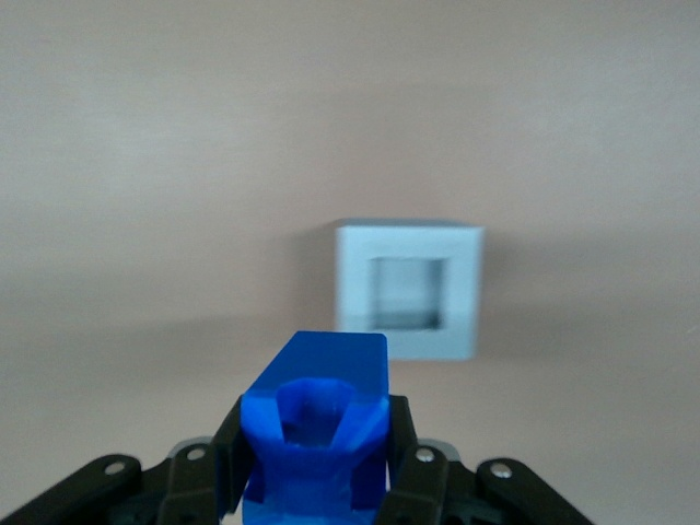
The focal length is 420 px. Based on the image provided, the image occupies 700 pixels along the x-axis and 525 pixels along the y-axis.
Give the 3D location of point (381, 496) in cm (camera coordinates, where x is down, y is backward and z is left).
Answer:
(7.1, -12.8, -0.8)

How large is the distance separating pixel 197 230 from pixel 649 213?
0.38m

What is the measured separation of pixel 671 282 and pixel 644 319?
3.9cm

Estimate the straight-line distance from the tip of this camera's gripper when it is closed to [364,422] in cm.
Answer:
2.9

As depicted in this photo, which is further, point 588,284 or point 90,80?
point 588,284

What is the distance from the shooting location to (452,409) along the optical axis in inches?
14.93

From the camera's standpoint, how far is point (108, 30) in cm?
31.6

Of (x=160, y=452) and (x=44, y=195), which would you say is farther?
(x=160, y=452)

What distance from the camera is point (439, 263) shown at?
11.05 inches

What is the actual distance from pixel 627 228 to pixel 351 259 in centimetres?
24.7

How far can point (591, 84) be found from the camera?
0.33 m

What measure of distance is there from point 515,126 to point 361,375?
0.27m

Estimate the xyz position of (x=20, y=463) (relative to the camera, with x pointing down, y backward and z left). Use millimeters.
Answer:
(181, -379, 303)

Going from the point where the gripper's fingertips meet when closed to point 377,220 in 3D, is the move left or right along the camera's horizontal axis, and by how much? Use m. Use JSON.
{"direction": "right", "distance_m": 0.028}

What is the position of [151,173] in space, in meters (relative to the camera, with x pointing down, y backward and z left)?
(-0.072, -0.336, 0.163)

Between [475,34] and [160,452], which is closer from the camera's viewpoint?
[475,34]

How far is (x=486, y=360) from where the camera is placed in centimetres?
37.1

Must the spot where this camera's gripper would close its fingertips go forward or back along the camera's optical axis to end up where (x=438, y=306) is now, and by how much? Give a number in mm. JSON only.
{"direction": "forward", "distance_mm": 134}

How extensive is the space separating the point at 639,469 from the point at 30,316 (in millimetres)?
567

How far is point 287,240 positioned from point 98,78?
7.49 inches

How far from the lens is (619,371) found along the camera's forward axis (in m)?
0.38

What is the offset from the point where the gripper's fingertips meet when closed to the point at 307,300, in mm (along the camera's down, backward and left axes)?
(-22, -202, 30)

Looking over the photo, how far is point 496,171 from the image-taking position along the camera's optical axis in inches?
13.45

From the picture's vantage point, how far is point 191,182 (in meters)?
0.34

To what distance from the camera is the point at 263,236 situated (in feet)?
1.14
